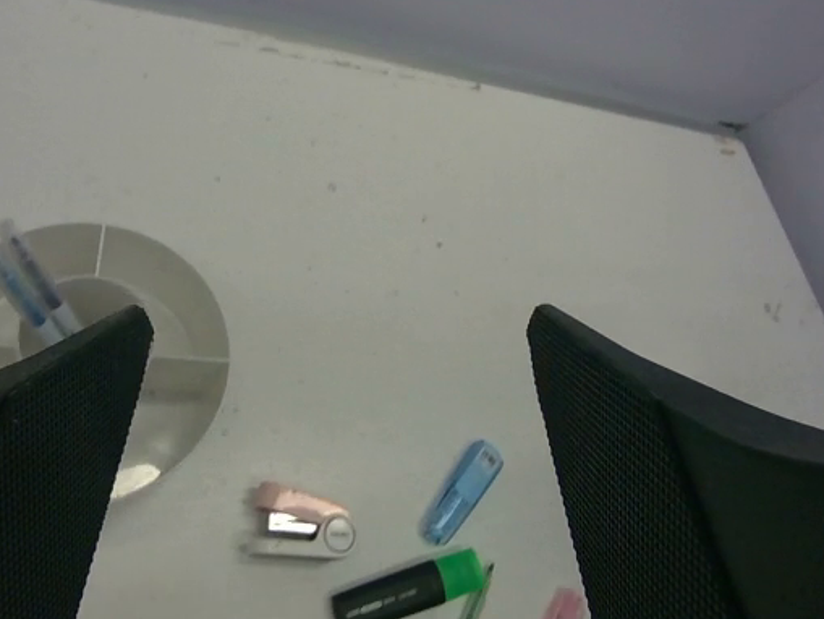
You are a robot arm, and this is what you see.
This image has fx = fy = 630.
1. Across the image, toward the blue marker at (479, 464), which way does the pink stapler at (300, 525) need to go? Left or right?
Right
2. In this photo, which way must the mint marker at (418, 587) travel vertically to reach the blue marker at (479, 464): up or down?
Up
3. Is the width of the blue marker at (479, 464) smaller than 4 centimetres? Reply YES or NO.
YES
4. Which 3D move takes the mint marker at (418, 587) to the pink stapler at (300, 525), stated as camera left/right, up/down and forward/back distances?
Left 7.4 centimetres; up 4.8 centimetres; back 1.8 centimetres
